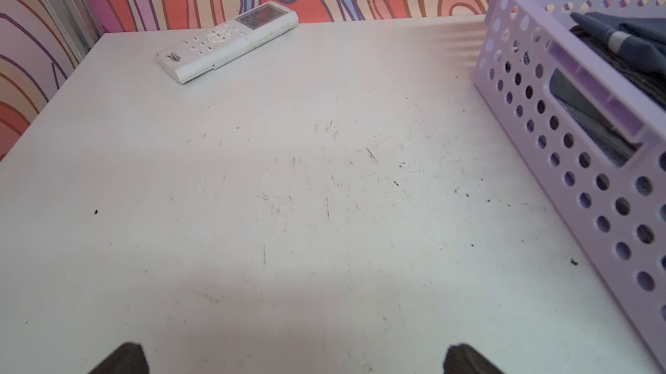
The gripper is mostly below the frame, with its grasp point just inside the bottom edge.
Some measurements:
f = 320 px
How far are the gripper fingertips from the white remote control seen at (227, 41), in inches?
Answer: Estimated at 12.4 inches.
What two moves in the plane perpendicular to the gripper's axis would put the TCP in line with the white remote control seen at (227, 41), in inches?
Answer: You'd move 2.7 inches left and 2.5 inches up.
